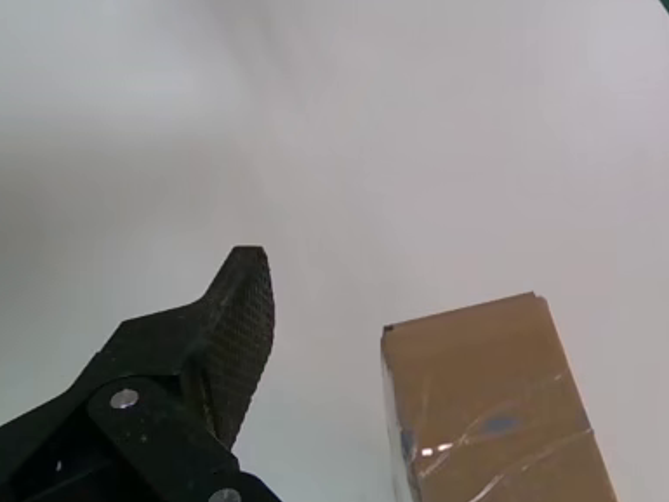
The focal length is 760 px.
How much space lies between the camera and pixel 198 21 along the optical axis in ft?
1.983

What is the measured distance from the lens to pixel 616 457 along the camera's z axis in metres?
0.402

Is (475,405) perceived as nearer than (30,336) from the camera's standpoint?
Yes

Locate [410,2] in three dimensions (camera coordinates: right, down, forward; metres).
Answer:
(0.060, -0.195, 0.588)

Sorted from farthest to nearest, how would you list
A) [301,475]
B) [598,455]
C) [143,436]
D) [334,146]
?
[334,146]
[301,475]
[598,455]
[143,436]

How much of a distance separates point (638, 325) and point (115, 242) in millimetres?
332

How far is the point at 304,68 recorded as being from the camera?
56.7cm

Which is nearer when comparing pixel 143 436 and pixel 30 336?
pixel 143 436

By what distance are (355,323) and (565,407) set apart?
0.896 feet

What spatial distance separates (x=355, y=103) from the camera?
545 mm

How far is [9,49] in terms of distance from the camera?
61.3 cm

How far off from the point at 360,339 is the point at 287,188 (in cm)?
12.0

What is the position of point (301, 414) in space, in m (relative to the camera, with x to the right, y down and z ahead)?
(-0.017, 0.092, 0.441)

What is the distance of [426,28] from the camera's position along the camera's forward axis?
573 mm

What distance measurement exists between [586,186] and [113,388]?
430 mm

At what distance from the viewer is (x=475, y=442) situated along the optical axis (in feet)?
0.638

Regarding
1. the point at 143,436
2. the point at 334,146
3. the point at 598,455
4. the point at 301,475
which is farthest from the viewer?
the point at 334,146

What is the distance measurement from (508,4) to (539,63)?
65 mm

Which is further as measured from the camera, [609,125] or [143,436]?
[609,125]

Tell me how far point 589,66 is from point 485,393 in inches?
15.95

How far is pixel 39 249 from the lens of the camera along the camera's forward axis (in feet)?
1.701

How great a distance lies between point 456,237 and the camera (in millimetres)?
482

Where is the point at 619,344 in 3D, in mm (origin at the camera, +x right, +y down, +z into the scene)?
(169, 56, 432)
